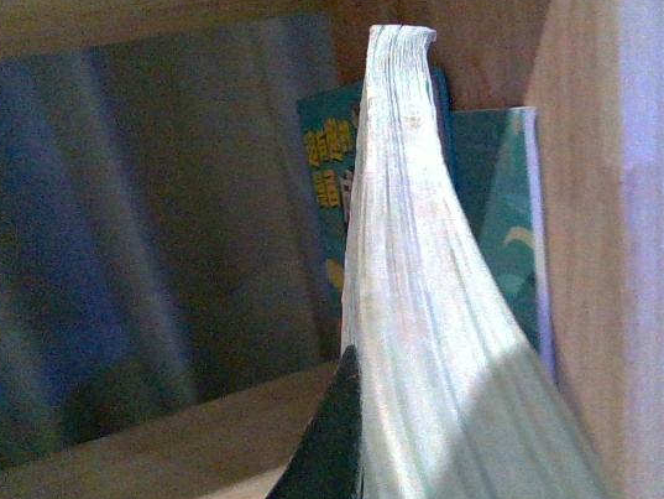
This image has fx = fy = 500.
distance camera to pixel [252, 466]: 0.386 m
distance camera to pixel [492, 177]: 0.225 m
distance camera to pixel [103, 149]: 0.480 m
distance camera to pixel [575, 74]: 0.174 m
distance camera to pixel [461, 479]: 0.062 m
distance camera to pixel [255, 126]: 0.518 m
